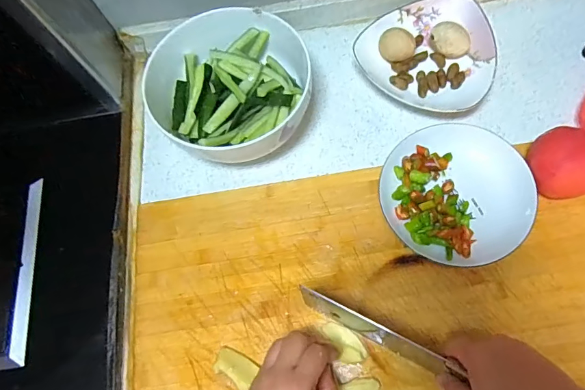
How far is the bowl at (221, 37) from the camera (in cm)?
53.7
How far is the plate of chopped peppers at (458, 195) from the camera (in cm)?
48.5
